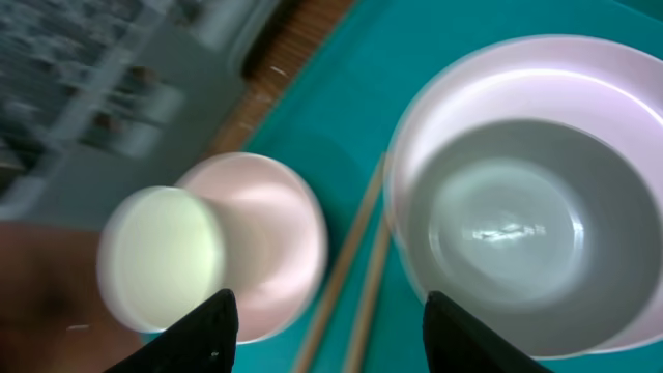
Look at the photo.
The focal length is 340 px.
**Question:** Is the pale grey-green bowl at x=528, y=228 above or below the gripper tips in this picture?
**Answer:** Above

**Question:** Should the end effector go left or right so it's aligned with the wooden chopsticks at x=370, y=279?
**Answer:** Right

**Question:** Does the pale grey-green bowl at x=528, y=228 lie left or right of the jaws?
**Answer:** Right

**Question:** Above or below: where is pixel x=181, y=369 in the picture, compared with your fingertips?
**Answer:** Below

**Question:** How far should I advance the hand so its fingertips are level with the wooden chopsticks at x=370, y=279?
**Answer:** 11.3cm

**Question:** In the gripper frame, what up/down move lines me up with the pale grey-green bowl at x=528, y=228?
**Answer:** 4.1cm down

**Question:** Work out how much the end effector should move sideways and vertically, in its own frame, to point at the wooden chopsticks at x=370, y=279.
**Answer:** 2.8cm right; 8.5cm down

